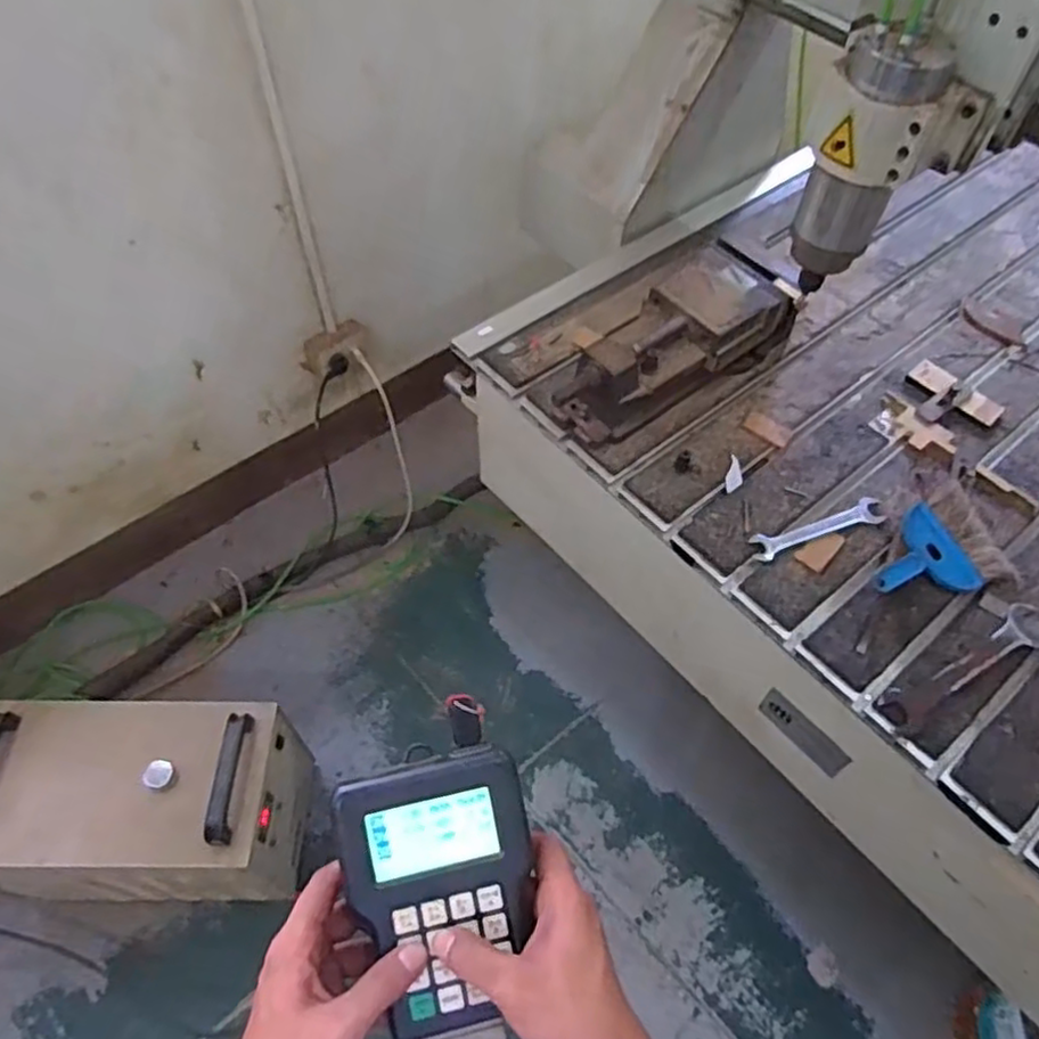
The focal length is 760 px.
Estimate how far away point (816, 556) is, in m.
0.940
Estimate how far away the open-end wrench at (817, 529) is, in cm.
95.6
